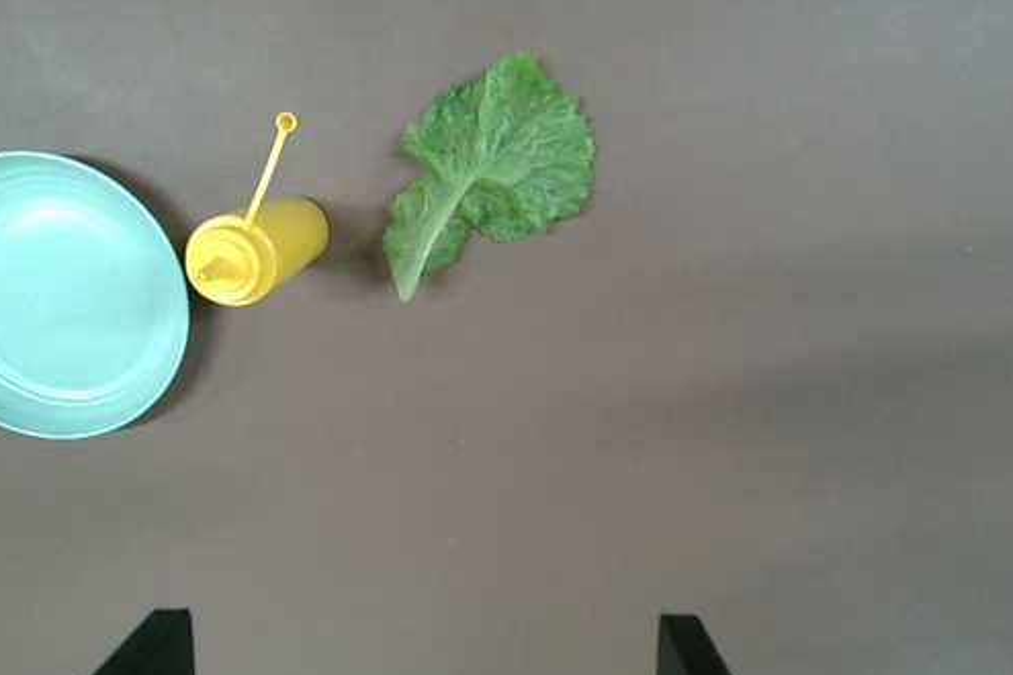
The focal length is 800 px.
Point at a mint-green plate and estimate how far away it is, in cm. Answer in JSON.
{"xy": [41, 295], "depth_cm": 55.0}
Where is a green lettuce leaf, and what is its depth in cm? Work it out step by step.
Location: (496, 166)
Opposite edges: (390, 211), (584, 115)
Span in the image = √((584 − 390)² + (211 − 115)²) = 216 px
Real span ≈ 14.2 cm
Distance from the camera = focal length × real span ÷ span in the image = 800 × 14.2 ÷ 216 = 52.6 cm
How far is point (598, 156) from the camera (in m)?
0.531
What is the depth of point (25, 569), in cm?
61.1
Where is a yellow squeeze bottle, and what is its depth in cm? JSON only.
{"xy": [258, 250], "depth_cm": 40.5}
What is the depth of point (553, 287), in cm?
55.3
